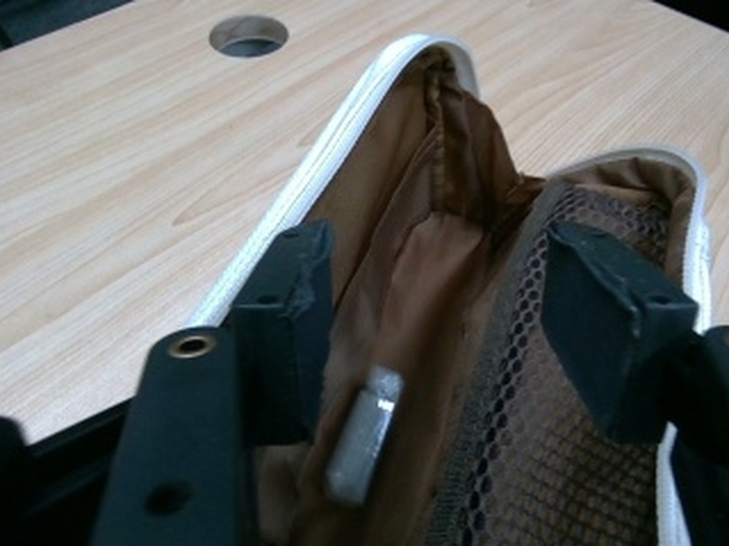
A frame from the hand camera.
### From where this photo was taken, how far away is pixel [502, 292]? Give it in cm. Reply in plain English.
Relative to the camera, pixel [502, 292] sits at a depth of 15.2 centimeters.

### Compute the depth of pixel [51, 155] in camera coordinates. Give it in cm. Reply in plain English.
Pixel [51, 155] has a depth from the camera of 26.2 centimeters.

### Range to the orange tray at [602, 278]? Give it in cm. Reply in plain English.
I can't tell, because I don't see any orange tray.

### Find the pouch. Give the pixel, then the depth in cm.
[436, 217], 22.0 centimeters

